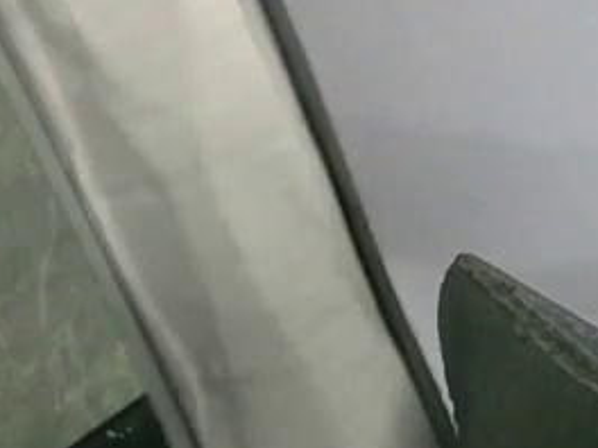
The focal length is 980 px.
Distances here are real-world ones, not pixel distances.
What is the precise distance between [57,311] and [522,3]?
15.73 inches

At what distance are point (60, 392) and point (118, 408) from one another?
0.175 feet

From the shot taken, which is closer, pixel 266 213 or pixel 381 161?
pixel 266 213

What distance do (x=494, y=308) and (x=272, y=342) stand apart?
0.092 feet

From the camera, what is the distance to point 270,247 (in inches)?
4.86

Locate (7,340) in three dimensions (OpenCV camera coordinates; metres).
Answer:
(-0.184, 0.073, 0.609)

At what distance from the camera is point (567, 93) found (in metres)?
0.73

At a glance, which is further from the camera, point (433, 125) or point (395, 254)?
point (395, 254)

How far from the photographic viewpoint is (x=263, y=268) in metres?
0.12

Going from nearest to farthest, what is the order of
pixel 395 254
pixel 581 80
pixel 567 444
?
pixel 567 444 → pixel 581 80 → pixel 395 254

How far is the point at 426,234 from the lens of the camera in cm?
84.5

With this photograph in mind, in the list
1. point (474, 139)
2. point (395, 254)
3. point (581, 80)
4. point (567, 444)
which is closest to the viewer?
point (567, 444)

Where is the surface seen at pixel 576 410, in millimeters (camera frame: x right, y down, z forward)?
(26, 18, 99)

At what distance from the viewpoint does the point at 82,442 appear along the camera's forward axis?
2.124 ft

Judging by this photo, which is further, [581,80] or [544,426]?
[581,80]

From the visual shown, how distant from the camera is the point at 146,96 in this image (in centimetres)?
11.5

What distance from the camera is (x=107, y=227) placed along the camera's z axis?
4.70 inches

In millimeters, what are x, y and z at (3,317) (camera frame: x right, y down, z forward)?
(-186, 59, 606)

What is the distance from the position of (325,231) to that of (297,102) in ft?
0.05

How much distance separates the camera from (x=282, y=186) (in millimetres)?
121

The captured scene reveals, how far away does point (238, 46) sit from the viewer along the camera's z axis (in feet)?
0.38

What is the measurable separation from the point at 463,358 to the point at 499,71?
0.65m

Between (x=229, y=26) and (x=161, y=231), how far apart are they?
0.03 m
